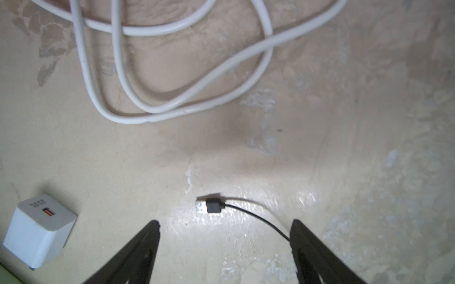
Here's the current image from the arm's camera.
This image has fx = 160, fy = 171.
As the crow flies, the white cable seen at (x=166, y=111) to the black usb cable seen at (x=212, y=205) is 10 cm.
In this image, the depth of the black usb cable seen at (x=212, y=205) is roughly 16 cm.
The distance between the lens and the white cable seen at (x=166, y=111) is 15 cm.
